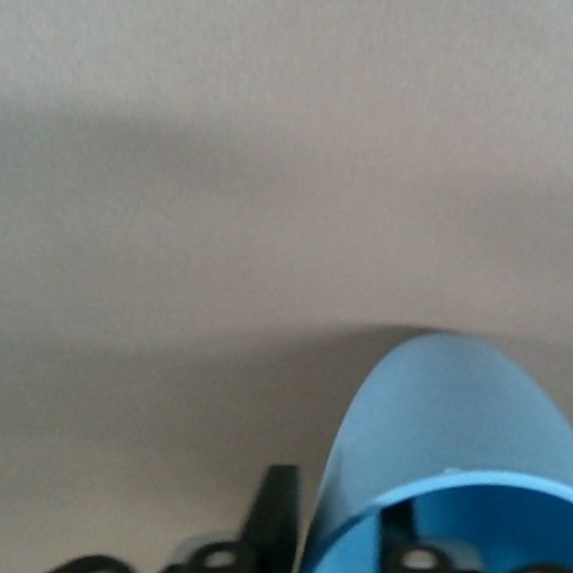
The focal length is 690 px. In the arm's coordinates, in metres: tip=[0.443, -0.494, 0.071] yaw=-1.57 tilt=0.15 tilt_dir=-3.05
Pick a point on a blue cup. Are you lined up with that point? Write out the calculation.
Blue cup: at (448, 431)
Spot straight below the gripper: (347, 404)
Error right in the picture ≈ 0.026 m
Error up in the picture ≈ 0.029 m (measured parallel to the ground, though from here the point appears below the landing spot)
Picture right, in the arm's axes = (cos(yaw), sin(yaw)) = (cos(-1.57), sin(-1.57)) = (0.001, -1.000)
Picture up, in the arm's axes = (-sin(yaw), cos(yaw)) = (1.000, 0.001)
Move = error right × picture right + error up × picture up = 0.026 × (0.001, -1.000) + 0.029 × (1.000, 0.001) = (0.029, -0.026) m
Target = tip + move = (0.443, -0.494) + (0.029, -0.026) = (0.472, -0.520) m
Distance to move = √(0.029² + (-0.026)²) = 0.039 m
Lined up (within 0.02 m)? 0.039 ≥ 0.02, so no
